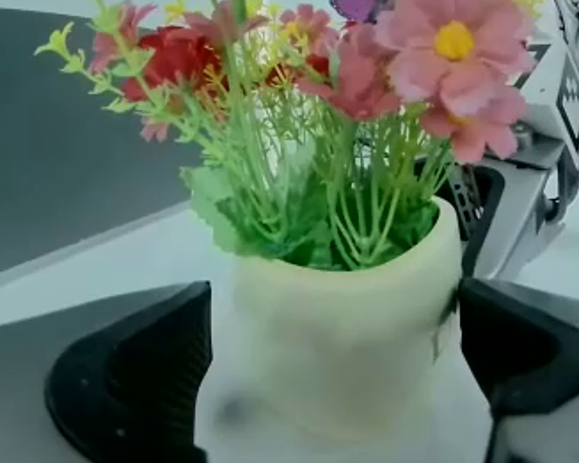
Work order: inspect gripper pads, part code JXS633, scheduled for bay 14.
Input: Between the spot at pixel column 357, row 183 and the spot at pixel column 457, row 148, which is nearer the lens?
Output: spot at pixel column 457, row 148
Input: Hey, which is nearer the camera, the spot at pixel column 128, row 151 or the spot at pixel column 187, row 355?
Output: spot at pixel column 187, row 355
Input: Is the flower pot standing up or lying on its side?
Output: The pot is standing upright.
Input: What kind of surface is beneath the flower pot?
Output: It is over a plain, smooth white surface.
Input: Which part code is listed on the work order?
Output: JXS633
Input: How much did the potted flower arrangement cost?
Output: Can't tell from the photo.
